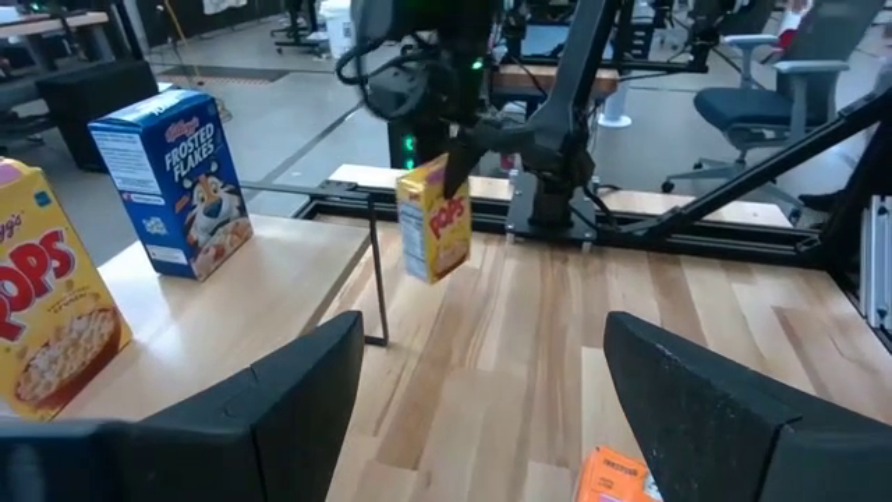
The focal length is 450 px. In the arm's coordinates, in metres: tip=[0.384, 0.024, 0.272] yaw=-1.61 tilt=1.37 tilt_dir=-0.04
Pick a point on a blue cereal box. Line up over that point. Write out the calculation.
Blue cereal box: at (159, 138)
Where the gripper would land: below the image
Gap right in the image ≈ -0.197 m
Gap up in the image ≈ 0.203 m
Image right, in the arm's axes = (cos(yaw), sin(yaw)) = (cos(-1.61), sin(-1.61)) = (-0.039, -0.999)
Image up, in the arm's axes = (-sin(yaw), cos(yaw)) = (0.999, -0.039)
Move = gap right * image right + gap up * image up = -0.197 * (-0.039, -0.999) + 0.203 * (0.999, -0.039) = (0.210, 0.189) m
Target = tip + move = (0.384, 0.024) + (0.210, 0.189) = (0.594, 0.213) m
Length of the move = sqrt(0.210^2 + 0.189^2) = 0.283 m
Lined up to begin with (within 0.02 m)? 0.283 >= 0.02, so no
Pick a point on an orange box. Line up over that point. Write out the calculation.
Orange box: at (615, 476)
Where the gripper would land: below the image
Gap right in the image ≈ 0.076 m
Gap up in the image ≈ 0.060 m
Image right, in the arm's axes = (cos(yaw), sin(yaw)) = (cos(-1.61), sin(-1.61)) = (-0.039, -0.999)
Image up, in the arm's axes = (-sin(yaw), cos(yaw)) = (0.999, -0.039)
Move = gap right * image right + gap up * image up = 0.076 * (-0.039, -0.999) + 0.060 * (0.999, -0.039) = (0.057, -0.078) m
Target = tip + move = (0.384, 0.024) + (0.057, -0.078) = (0.441, -0.054) m
Length of the move = sqrt(0.057^2 + (-0.078)^2) = 0.097 m
Lined up to begin with (within 0.02 m)? 0.097 >= 0.02, so no
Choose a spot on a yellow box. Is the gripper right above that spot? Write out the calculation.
Yellow box: at (63, 326)
Where the gripper would land: below the image
Gap right in the image ≈ -0.224 m
Gap up in the image ≈ 0.106 m
Image right, in the arm's axes = (cos(yaw), sin(yaw)) = (cos(-1.61), sin(-1.61)) = (-0.039, -0.999)
Image up, in the arm's axes = (-sin(yaw), cos(yaw)) = (0.999, -0.039)
Move = gap right * image right + gap up * image up = -0.224 * (-0.039, -0.999) + 0.106 * (0.999, -0.039) = (0.115, 0.220) m
Target = tip + move = (0.384, 0.024) + (0.115, 0.220) = (0.499, 0.244) m
Length of the move = sqrt(0.115^2 + 0.220^2) = 0.248 m
Lined up (within 0.02 m)? 0.248 >= 0.02, so no
